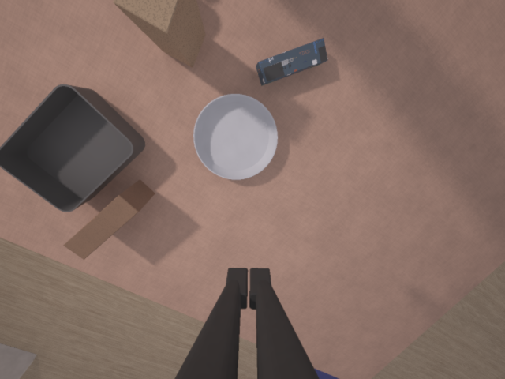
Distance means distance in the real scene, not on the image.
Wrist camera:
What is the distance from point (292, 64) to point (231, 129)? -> 121mm
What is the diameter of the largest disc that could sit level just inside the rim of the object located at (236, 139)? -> 120mm
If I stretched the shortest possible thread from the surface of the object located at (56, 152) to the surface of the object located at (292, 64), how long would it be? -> 192mm
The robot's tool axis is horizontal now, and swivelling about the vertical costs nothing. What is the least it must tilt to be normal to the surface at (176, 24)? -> 0°
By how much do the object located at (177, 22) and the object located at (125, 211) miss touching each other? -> 184mm
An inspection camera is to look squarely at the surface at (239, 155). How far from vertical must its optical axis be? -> 0°
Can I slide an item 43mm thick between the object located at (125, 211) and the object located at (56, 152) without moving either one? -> Nope
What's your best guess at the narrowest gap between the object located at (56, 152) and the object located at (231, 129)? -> 75mm
